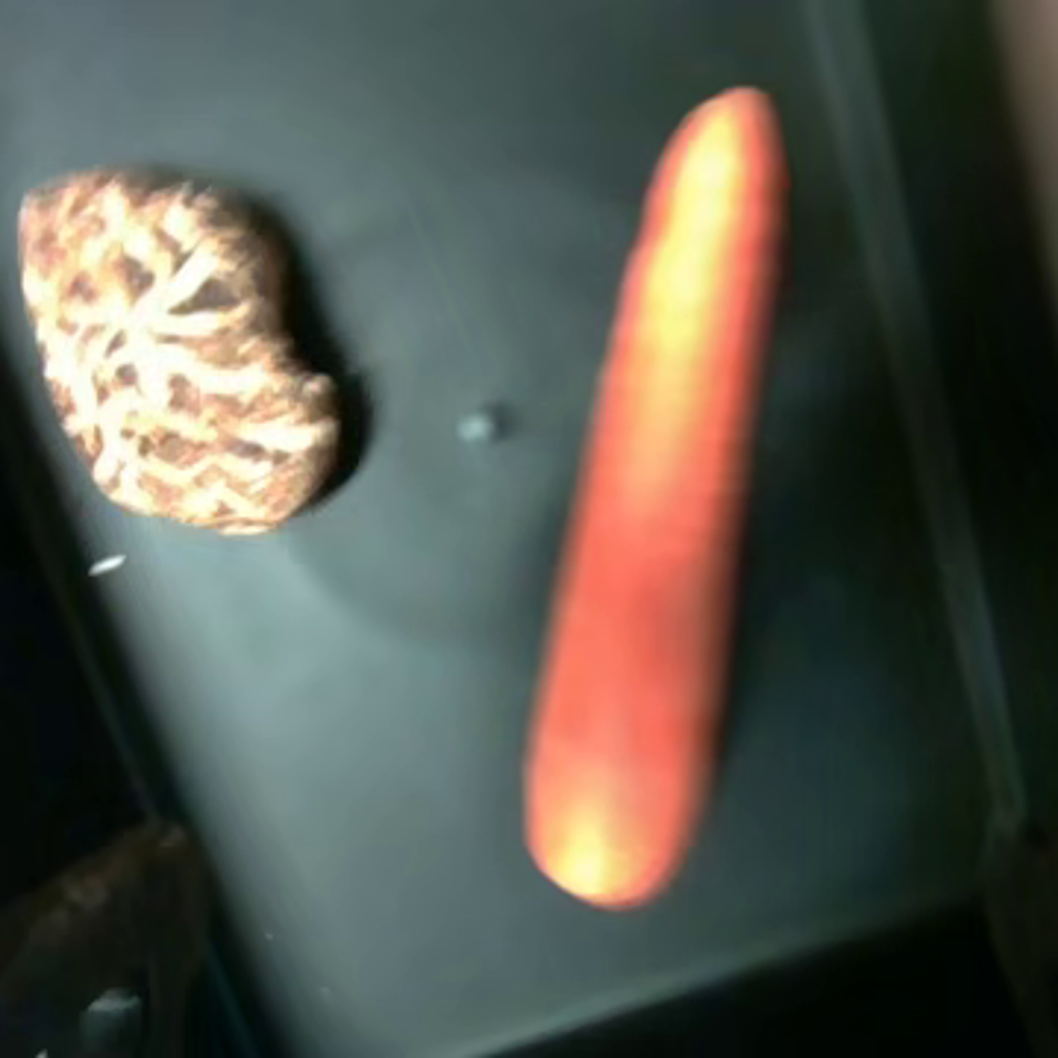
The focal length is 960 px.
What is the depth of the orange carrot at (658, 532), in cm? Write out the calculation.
Physical size ≈ 15.5 cm
Edge pixels: (595, 904), (735, 90)
Apparent size = sqrt((735 - 595)^2 + (904 - 90)^2) = 826 px
Distance from the camera = focal length * physical size / apparent size = 960 * 15.5 / 826 = 18.0 cm
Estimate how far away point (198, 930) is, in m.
0.10
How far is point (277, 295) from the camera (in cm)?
15.5
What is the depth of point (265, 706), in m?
0.18
